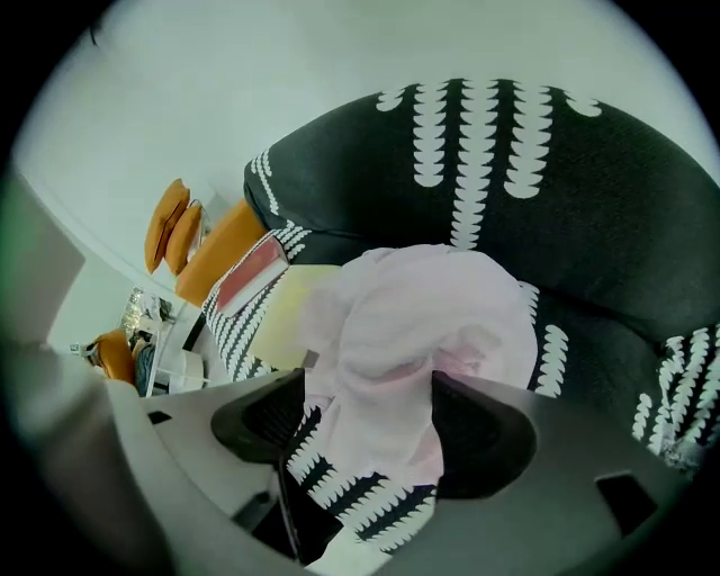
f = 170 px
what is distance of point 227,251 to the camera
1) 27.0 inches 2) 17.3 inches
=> 1
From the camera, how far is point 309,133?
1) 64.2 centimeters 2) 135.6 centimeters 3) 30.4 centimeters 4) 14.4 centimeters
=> 3
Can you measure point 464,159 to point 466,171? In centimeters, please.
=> 1.8 centimeters.
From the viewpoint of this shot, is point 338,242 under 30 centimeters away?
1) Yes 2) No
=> 2
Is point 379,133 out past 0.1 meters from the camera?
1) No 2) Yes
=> 2
